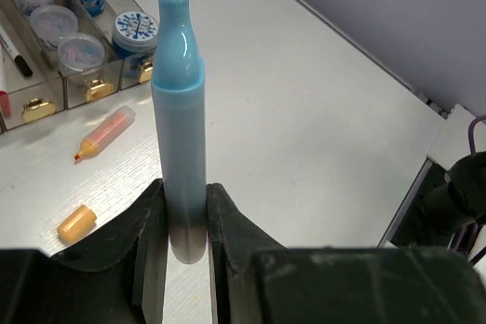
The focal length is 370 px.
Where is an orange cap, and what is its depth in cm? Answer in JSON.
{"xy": [76, 223], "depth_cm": 39.0}
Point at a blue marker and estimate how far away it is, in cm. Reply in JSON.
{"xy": [180, 125], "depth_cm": 9.9}
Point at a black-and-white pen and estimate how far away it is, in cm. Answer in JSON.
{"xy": [9, 44], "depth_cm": 49.1}
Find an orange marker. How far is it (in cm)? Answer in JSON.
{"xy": [105, 132], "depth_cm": 46.2}
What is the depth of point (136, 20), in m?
0.499
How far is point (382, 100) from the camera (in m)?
0.672
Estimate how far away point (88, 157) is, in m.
0.453
